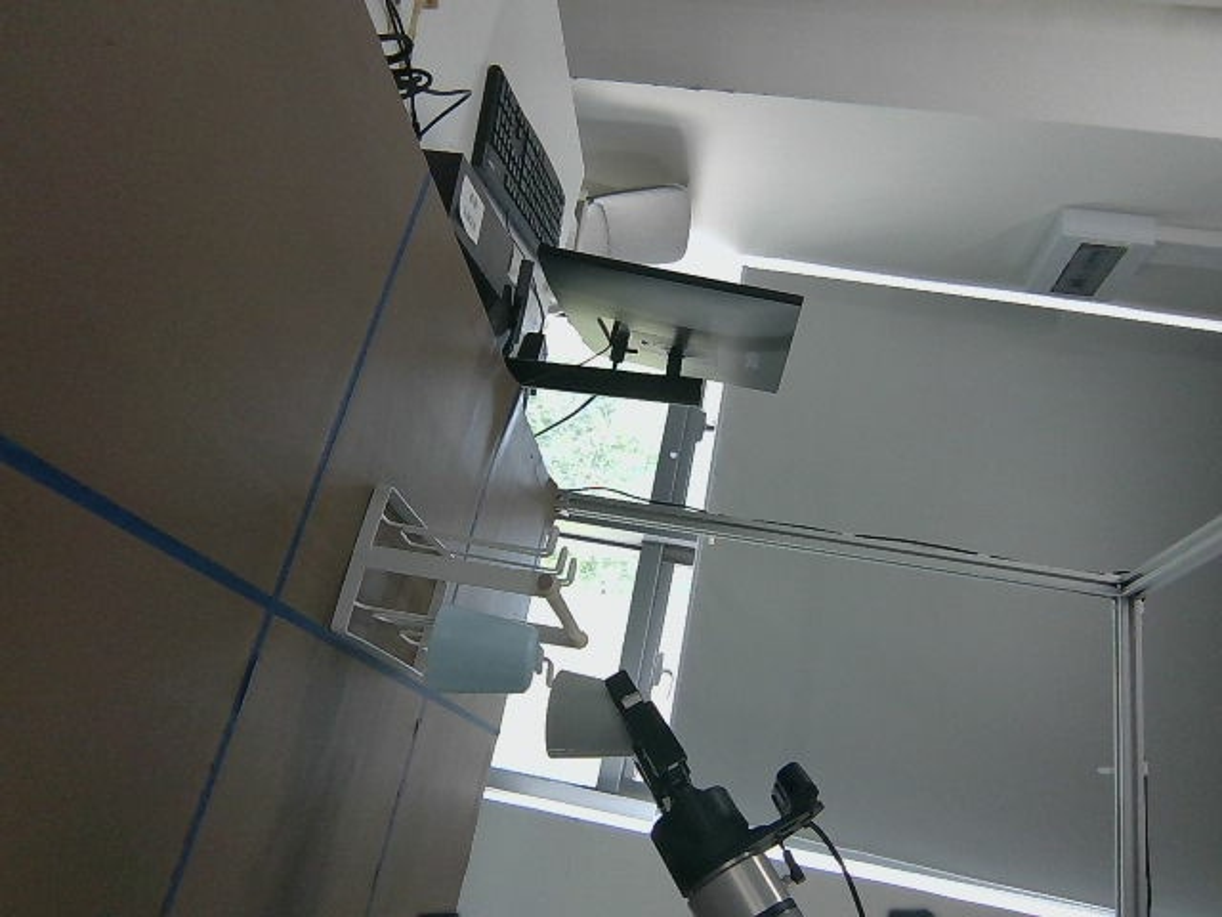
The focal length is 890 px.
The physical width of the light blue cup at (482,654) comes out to 6.4 cm.
